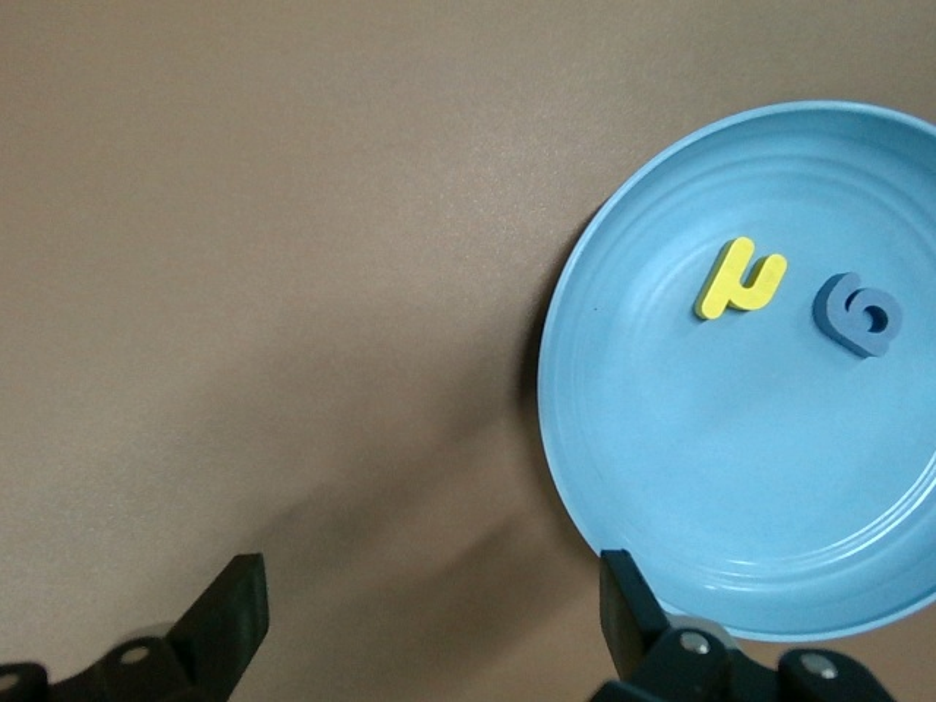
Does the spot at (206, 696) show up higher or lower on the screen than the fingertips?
lower

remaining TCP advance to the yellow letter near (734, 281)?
approx. 0.056 metres

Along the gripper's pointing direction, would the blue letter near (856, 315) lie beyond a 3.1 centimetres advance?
yes

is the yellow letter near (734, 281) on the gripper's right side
yes

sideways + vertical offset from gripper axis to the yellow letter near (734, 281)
right: 0.110 metres, up: 0.081 metres

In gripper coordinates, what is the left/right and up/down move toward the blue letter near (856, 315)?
right: 0.159 metres, up: 0.068 metres

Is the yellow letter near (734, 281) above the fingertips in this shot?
yes

